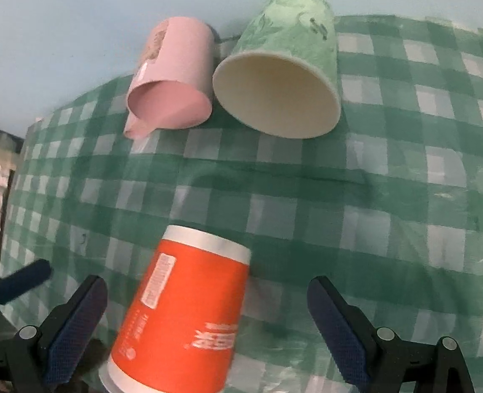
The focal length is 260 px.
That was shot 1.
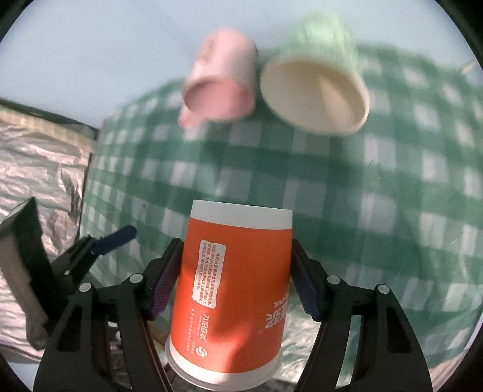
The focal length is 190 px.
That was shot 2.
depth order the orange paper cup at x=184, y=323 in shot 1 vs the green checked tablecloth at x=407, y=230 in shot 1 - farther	The green checked tablecloth.
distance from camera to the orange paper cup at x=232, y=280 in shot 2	7.9 cm.
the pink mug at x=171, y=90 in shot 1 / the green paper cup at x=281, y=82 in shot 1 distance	10.7 cm.
